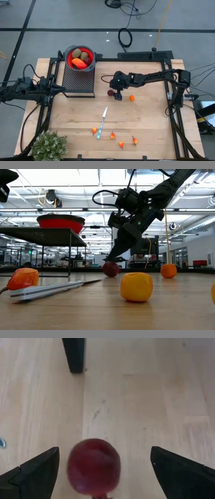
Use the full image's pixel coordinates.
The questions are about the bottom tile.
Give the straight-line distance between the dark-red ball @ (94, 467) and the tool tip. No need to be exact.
2 cm
